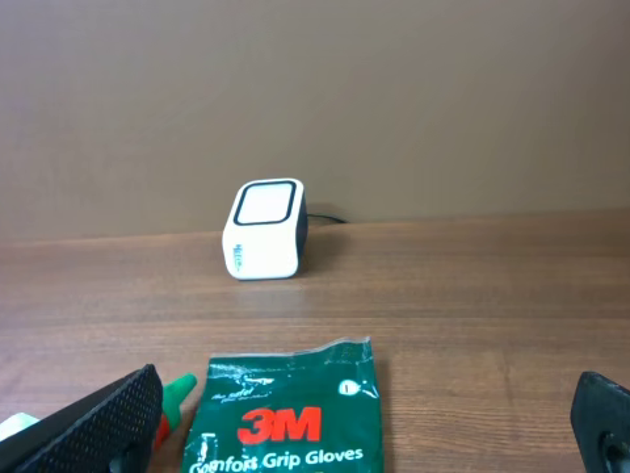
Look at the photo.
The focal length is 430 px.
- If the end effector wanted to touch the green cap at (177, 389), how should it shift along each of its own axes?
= 14.8 centimeters to the left, then 17.4 centimeters down, then 17.5 centimeters forward
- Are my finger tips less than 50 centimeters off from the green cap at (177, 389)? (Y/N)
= Y
